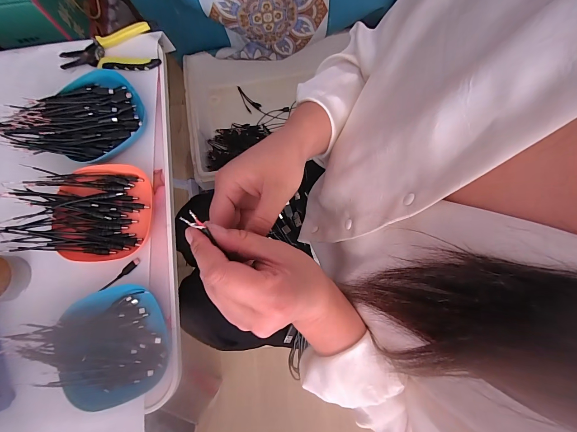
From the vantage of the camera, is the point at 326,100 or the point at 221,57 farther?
the point at 221,57

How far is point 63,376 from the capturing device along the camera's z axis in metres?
0.35

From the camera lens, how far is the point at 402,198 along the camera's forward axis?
0.752ft

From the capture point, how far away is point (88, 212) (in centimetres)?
40.3

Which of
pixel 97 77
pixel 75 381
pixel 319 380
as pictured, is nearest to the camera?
pixel 319 380

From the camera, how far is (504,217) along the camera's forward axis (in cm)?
16.7

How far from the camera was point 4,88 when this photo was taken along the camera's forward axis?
0.47 m

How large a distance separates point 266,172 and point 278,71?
91.3 centimetres

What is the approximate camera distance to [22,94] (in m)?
0.46

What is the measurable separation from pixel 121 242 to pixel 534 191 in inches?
17.67

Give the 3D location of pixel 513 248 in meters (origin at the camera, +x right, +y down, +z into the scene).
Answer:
(0.124, 0.018, 0.155)

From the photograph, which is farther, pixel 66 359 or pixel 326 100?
pixel 66 359

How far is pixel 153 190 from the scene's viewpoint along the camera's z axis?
1.400ft

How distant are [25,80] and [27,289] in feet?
1.13

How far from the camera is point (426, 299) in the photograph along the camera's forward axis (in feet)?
0.62

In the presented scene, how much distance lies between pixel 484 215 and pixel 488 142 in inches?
1.77

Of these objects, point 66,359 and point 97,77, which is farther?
point 97,77

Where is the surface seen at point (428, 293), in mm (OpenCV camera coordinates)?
(95, 53, 190)

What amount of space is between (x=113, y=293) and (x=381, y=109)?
39.7cm

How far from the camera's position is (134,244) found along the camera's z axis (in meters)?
0.40

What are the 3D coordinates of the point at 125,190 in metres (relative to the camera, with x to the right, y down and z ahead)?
(-0.245, -0.038, 0.420)

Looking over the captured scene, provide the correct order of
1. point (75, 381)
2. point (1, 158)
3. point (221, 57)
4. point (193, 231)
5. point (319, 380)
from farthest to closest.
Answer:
point (221, 57) > point (1, 158) > point (75, 381) > point (319, 380) > point (193, 231)

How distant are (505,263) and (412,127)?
0.362ft
